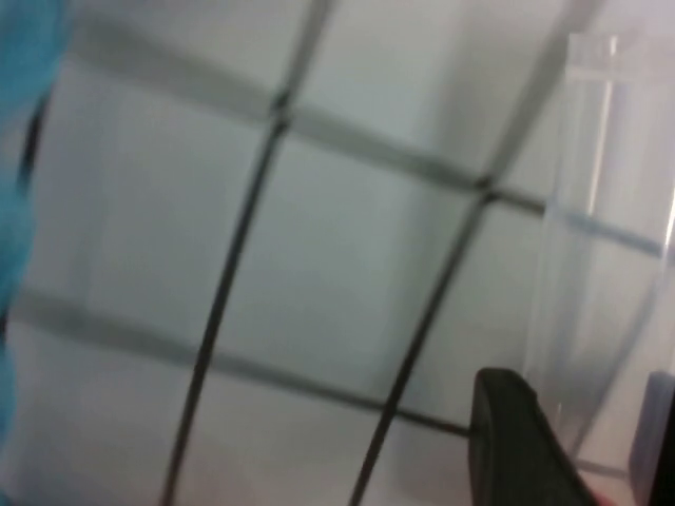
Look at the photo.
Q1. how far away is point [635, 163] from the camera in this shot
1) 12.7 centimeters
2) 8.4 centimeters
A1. 1

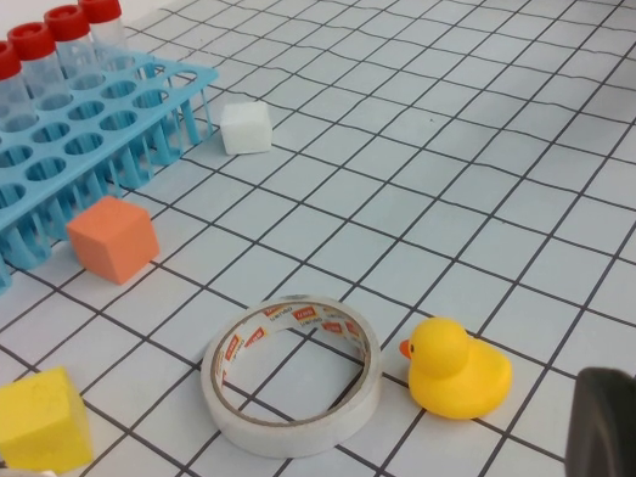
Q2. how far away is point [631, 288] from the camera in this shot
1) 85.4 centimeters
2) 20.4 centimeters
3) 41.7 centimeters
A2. 3

